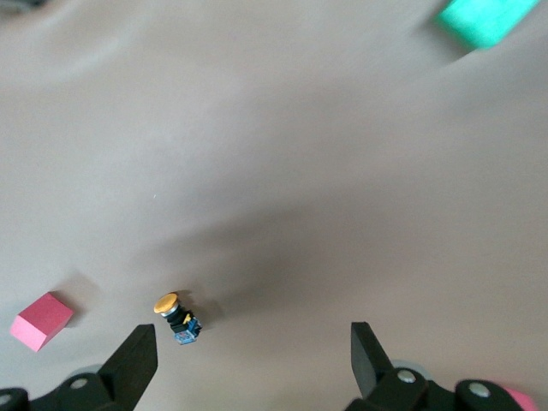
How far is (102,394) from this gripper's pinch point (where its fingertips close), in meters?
0.078

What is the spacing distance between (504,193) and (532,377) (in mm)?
267

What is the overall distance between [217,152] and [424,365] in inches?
16.02

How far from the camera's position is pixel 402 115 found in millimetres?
342

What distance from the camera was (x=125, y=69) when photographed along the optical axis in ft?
1.279

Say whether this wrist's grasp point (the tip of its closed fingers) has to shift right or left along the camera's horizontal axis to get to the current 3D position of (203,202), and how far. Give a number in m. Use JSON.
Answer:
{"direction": "left", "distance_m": 0.086}

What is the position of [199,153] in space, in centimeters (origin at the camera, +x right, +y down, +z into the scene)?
(-9.5, -6.6, 41.2)

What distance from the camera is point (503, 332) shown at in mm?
414

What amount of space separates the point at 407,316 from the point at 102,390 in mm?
416

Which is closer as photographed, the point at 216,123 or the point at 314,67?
the point at 314,67

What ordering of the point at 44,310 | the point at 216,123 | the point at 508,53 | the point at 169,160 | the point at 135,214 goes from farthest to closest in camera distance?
1. the point at 44,310
2. the point at 135,214
3. the point at 169,160
4. the point at 216,123
5. the point at 508,53

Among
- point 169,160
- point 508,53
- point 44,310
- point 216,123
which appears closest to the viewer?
point 508,53

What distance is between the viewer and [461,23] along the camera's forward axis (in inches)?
10.08

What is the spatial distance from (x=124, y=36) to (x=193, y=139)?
13.6 centimetres

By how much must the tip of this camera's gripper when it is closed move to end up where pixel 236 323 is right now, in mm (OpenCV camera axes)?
(-50, 120, 348)

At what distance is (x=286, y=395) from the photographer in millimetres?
552

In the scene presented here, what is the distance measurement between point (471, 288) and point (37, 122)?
60.3 centimetres

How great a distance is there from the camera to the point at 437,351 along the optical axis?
0.448m

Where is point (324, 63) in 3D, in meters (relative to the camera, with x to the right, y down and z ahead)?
(0.049, -0.147, 0.339)

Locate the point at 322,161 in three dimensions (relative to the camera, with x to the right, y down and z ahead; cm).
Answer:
(5.3, -5.2, 38.1)

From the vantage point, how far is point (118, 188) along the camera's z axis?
0.460 meters

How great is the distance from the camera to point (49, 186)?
0.483 m

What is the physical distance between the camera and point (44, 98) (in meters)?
0.428

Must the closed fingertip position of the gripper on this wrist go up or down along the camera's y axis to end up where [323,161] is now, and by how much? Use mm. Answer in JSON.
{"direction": "up", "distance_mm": 112}

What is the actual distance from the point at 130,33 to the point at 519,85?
0.407m

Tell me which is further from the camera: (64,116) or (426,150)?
(64,116)

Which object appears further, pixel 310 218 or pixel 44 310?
pixel 44 310
